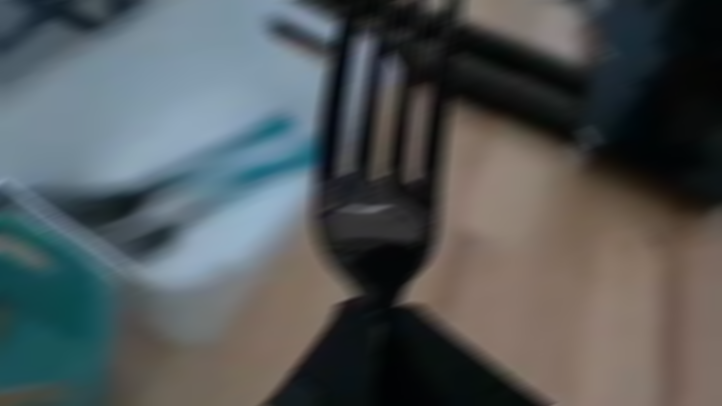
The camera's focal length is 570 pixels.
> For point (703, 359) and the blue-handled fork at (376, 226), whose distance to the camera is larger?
point (703, 359)
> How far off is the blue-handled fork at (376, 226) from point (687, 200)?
39.0 cm
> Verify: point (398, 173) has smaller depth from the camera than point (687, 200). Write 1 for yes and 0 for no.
1
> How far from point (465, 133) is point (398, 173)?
32.6 cm
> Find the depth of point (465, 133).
42.3 cm
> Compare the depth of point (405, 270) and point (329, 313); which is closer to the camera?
point (405, 270)
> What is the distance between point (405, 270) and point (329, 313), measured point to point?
22.0 cm
